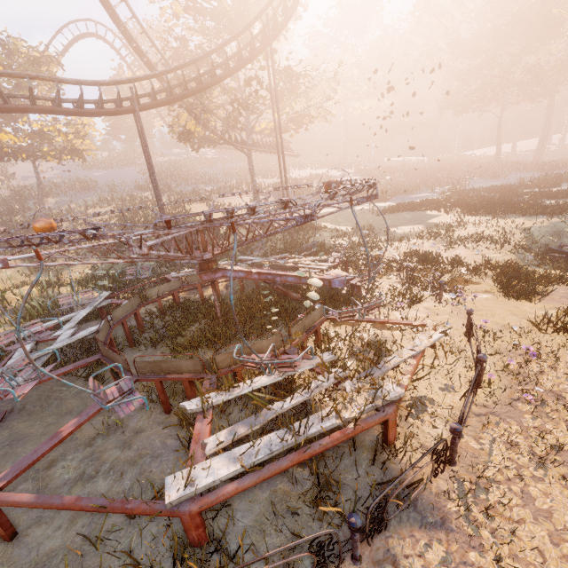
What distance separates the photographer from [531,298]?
857 centimetres

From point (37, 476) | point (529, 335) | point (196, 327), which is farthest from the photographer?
point (196, 327)

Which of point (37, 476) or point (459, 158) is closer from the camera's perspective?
point (37, 476)

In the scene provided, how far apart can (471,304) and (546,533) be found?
253 inches

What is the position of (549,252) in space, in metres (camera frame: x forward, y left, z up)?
(12.17, -11.39, 1.35)

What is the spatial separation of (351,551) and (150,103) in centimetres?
1892

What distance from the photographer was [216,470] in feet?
12.5

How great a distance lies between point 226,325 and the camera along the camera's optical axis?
8.77 metres

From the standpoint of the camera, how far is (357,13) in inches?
1773

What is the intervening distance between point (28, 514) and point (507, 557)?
681cm

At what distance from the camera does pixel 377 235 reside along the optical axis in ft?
57.8

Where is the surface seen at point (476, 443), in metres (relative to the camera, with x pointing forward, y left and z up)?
(4.49, -3.04, -2.52)

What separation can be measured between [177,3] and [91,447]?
96.1 ft

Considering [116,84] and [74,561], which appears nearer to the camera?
[74,561]

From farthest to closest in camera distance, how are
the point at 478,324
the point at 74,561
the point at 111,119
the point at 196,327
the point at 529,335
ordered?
the point at 111,119 > the point at 196,327 > the point at 478,324 > the point at 529,335 > the point at 74,561

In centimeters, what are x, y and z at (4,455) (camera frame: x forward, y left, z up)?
(590, 580, -357)

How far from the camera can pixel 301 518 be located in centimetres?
386

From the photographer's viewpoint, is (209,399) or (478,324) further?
(478,324)

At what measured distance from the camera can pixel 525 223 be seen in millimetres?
14555

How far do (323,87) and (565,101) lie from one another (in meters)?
71.7

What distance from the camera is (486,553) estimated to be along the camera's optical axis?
325 centimetres

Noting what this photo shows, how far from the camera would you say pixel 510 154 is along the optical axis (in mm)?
65250

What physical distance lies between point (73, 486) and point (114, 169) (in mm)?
62784
